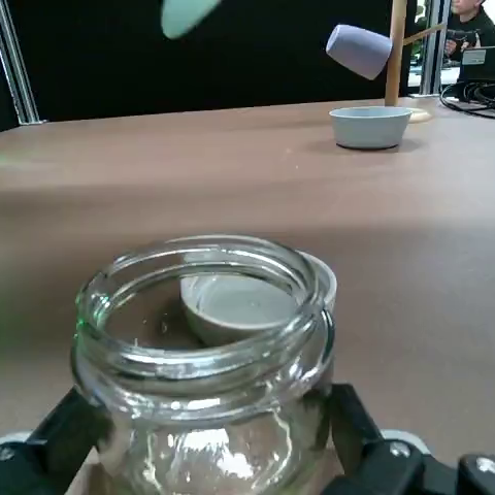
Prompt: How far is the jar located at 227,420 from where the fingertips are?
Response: The gap is 42 millimeters.

